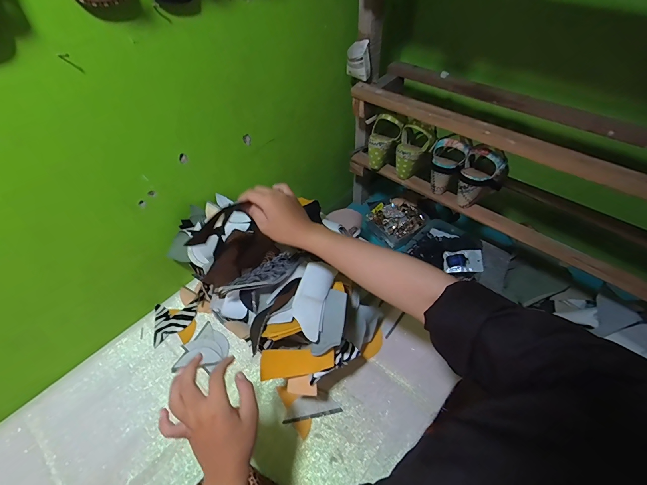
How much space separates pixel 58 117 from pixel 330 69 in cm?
58.3

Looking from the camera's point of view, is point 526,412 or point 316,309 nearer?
point 526,412

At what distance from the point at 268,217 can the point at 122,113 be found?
28.4 centimetres

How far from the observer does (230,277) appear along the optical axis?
22.99 inches

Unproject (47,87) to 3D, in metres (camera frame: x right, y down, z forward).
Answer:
(-0.361, -0.202, 0.409)

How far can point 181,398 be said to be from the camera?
0.36 meters

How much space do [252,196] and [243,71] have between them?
1.046 ft

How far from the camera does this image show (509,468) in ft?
0.76

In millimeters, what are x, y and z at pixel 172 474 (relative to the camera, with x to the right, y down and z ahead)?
(-257, 396, 534)

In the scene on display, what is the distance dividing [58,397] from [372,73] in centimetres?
100.3

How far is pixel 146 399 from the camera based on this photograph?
2.036ft

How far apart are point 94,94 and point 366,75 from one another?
57.2 centimetres

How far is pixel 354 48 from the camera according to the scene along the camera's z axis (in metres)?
0.75

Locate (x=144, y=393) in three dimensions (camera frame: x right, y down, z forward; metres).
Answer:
(-0.358, 0.304, 0.627)

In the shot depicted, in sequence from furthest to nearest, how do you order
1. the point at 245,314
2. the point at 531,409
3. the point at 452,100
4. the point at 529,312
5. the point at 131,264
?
the point at 452,100, the point at 131,264, the point at 245,314, the point at 529,312, the point at 531,409

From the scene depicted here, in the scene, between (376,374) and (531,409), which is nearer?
(531,409)

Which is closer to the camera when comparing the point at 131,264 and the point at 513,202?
the point at 131,264

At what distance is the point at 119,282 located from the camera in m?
0.68

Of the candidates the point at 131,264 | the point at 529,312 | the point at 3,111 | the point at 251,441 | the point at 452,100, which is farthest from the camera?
the point at 452,100

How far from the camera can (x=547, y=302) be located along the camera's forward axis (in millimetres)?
803

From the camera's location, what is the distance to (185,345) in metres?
0.69

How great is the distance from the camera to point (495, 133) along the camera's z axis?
1.961 ft

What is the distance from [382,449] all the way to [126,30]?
769 millimetres
